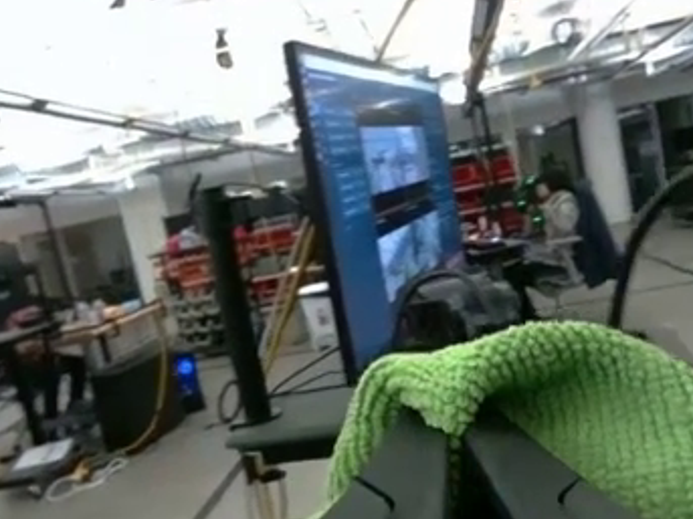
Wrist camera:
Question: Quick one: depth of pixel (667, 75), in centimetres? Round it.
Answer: 538 centimetres.

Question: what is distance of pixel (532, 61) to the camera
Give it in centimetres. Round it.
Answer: 537 centimetres.

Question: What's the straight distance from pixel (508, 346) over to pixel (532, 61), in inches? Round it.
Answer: 225 inches.

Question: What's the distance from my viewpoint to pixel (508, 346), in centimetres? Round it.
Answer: 10 centimetres.

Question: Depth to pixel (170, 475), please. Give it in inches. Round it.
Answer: 144 inches.

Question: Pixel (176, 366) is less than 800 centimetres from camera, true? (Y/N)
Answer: Y.

